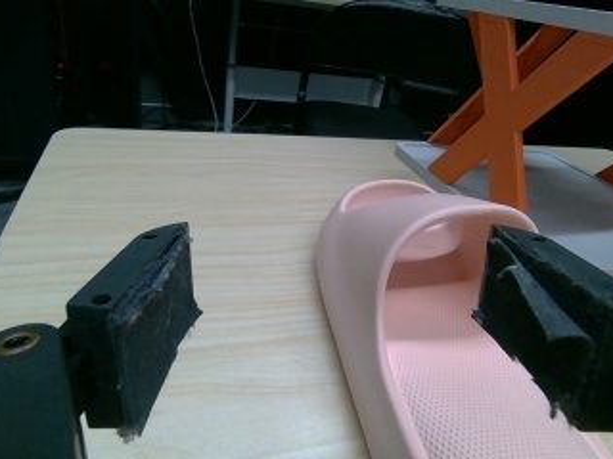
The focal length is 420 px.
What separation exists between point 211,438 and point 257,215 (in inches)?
7.28

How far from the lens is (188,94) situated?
2.081 m

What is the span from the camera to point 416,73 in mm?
1131

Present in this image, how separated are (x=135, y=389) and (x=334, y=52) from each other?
3.647 feet

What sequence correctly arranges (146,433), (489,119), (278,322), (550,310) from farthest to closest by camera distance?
(489,119), (278,322), (146,433), (550,310)

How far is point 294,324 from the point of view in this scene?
230mm

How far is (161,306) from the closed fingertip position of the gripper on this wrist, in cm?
5.0

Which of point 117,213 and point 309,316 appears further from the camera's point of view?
point 117,213

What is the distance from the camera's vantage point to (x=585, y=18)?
263mm

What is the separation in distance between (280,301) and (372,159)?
0.273m

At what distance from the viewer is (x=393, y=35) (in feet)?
3.361

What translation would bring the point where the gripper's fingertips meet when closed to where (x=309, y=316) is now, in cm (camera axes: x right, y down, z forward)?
(-0.7, 4.2, 12.3)

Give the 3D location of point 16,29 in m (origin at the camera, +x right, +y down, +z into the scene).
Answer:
(-0.885, -0.611, 1.249)

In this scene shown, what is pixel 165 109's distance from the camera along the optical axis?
2.127 m

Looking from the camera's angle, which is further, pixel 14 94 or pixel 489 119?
pixel 14 94

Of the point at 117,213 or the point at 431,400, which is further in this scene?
the point at 117,213

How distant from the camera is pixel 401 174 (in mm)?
444

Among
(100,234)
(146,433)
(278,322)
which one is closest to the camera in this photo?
(146,433)

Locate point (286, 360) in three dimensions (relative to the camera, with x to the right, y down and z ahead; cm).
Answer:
(-1.0, 6.6, 20.8)

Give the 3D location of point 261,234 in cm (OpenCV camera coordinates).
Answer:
(-3.3, 0.3, 30.2)

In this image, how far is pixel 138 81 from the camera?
1.540m

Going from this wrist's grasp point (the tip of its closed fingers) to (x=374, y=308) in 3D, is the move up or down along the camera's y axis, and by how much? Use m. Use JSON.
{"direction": "down", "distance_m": 0.027}

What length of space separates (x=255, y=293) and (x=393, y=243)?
0.317 ft

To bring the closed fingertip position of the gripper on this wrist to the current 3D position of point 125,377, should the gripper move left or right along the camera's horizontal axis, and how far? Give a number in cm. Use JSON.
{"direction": "left", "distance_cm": 3.8}

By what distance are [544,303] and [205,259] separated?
0.218 m

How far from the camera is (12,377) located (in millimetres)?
55
